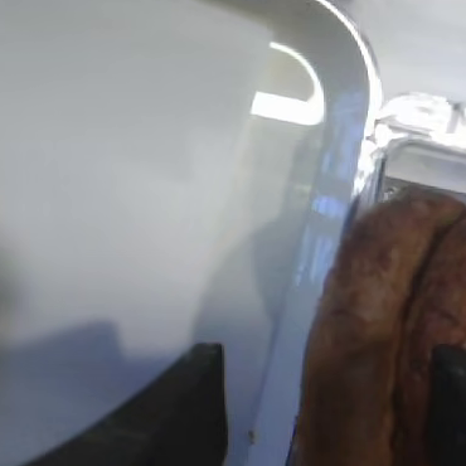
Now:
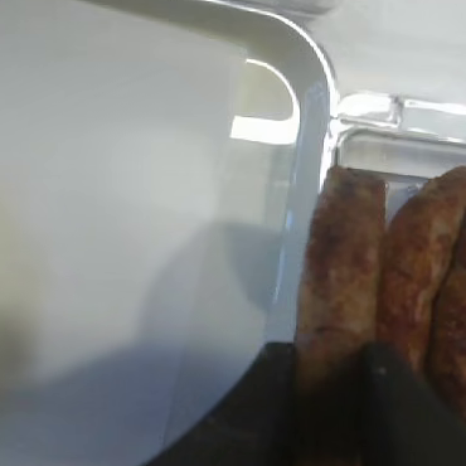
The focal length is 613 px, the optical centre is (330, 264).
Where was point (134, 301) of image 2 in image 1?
[119, 313]
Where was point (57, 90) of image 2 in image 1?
[46, 55]
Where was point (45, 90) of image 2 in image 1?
[33, 54]
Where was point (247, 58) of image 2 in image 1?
[272, 42]
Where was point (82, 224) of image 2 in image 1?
[65, 218]
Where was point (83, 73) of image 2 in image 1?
[80, 38]
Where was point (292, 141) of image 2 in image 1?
[318, 140]
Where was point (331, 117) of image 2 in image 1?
[376, 120]
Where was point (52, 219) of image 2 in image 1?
[29, 210]
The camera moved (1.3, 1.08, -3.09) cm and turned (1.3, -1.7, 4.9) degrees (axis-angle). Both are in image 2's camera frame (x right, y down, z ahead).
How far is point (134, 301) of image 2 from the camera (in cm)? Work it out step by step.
Match in image 1: (119, 313)
Lens distortion: small
With the camera's turn undone = (119, 313) rotated by (-1.3, 1.7, -4.9) degrees = (144, 343)
Disparity in y = 343 - 301 = 42 px
Pixels from centre = 343 - 264 = 79 px
Depth = (focal length × move down - pixels from centre × move ahead) / disparity = (613 × 1.08 - 79 × (-3.09)) / 42 = (662.04 - (-244.11)) / 42 = 906.15 / 42 = 21.6 cm
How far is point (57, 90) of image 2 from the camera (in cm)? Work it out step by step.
Match in image 1: (46, 55)
Lens distortion: small
With the camera's turn undone = (46, 55) rotated by (-1.3, 1.7, -4.9) degrees = (54, 97)
Disparity in y = 97 - 90 = 7 px, too small to triangulate
Depth by eye ≈ 20.6 cm
